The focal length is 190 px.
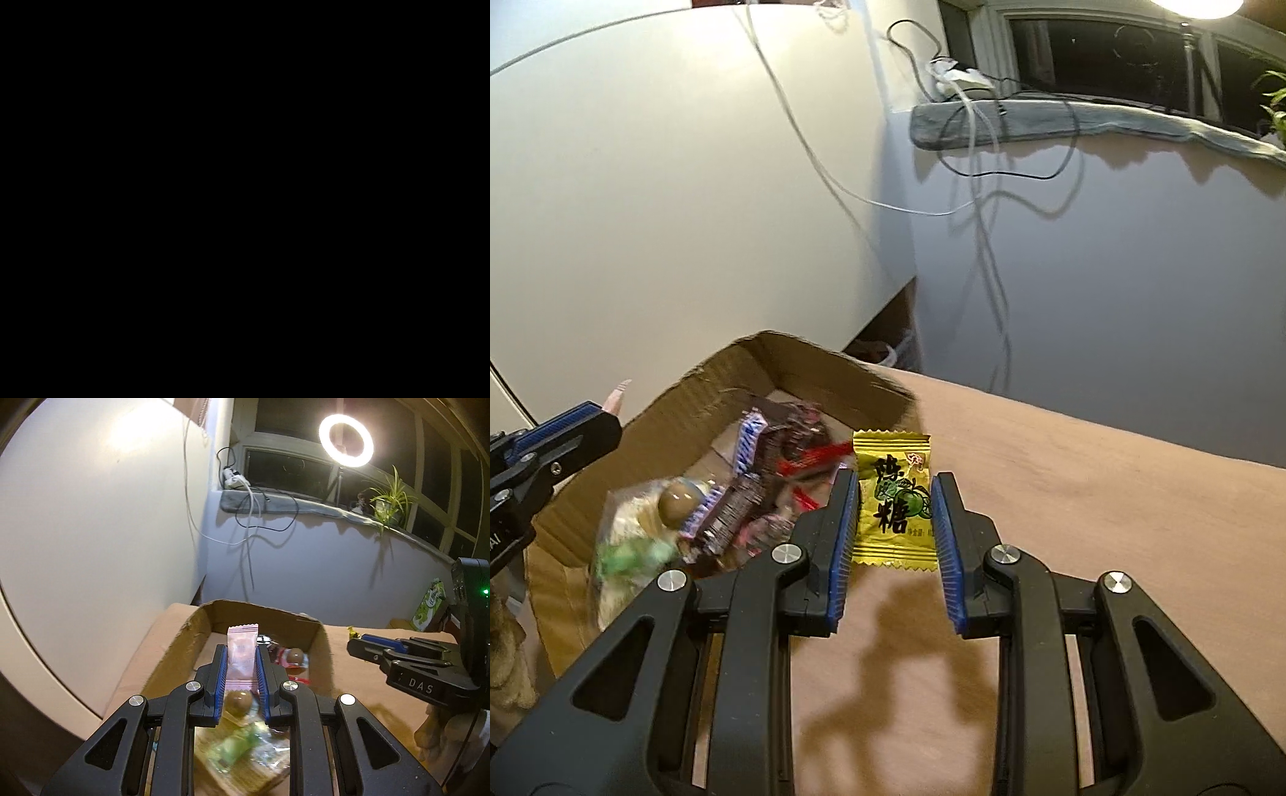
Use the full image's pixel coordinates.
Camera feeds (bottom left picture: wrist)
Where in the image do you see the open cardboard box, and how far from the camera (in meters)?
(196, 630), 0.241 meters

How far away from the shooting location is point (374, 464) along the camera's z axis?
35.45 inches

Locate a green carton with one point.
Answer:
[429,606]

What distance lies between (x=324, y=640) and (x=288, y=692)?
17.0cm

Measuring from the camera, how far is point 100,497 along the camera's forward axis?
13.7 centimetres

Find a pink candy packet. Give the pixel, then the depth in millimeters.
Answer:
(241,658), 118 millimeters

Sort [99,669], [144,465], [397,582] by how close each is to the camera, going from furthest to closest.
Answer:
[397,582] > [144,465] > [99,669]

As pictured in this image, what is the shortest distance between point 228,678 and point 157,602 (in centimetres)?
27.9

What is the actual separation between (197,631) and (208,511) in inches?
19.39

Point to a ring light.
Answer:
(346, 440)

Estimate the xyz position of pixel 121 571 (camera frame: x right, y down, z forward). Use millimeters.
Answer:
(-161, -41, 215)

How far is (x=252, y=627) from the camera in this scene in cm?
13.6

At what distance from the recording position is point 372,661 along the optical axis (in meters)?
0.14

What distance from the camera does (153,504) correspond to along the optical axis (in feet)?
0.84

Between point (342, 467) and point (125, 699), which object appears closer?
point (125, 699)

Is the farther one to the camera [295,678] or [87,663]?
[295,678]

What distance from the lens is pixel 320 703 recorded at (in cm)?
6.9

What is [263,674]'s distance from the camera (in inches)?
3.58

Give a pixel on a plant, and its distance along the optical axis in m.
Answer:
[389, 501], 0.503 m

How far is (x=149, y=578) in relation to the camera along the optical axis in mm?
297

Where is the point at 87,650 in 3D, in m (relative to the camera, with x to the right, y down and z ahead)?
(-0.170, 0.054, 0.152)

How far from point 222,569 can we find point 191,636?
0.52 metres
